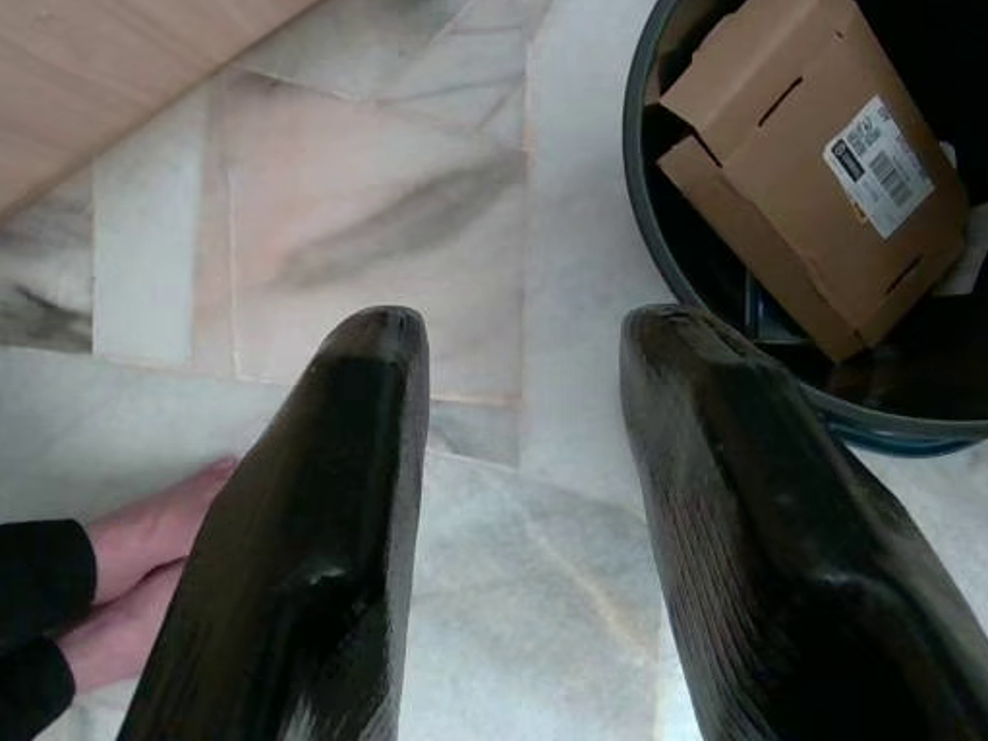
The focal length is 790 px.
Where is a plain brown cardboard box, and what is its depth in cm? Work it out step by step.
Pixel: (816, 190)
Edge pixels: (727, 243), (904, 88)
Span in the image = √((904 - 727)² + (243 - 88)²) = 235 px
Real span ≈ 15.4 cm
Depth = focal length × real span / span in the image = 790 × 15.4 / 235 = 51.8 cm
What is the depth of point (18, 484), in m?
0.802
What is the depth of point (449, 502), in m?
0.681
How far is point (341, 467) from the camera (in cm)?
6.2
